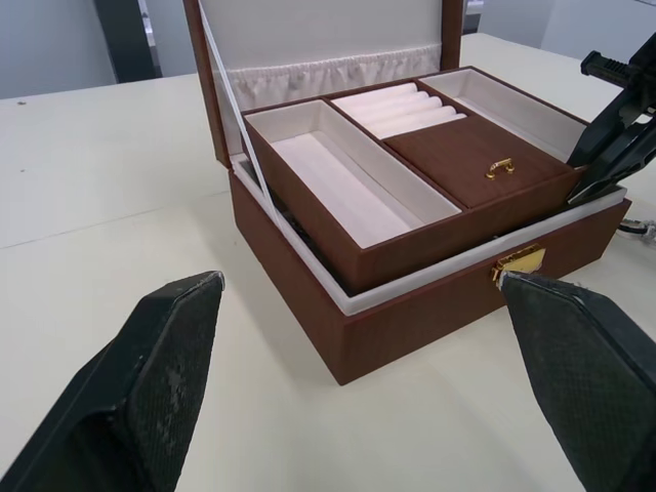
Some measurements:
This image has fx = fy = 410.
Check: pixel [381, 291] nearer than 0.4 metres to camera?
yep
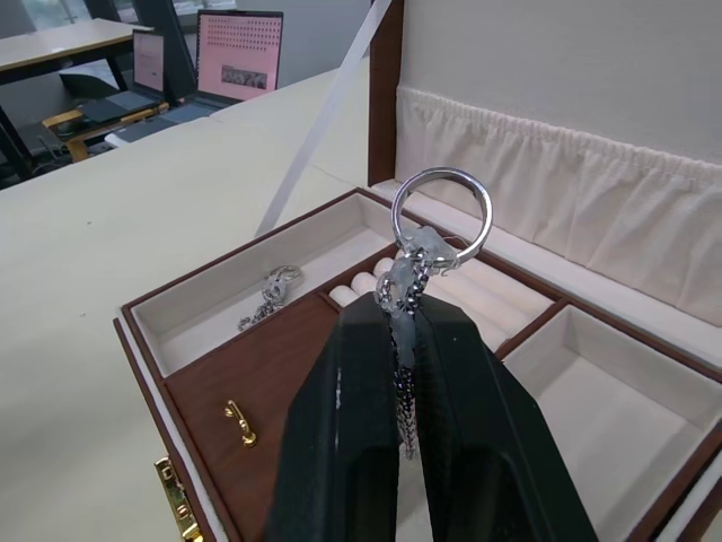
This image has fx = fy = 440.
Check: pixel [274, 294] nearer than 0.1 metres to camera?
nope
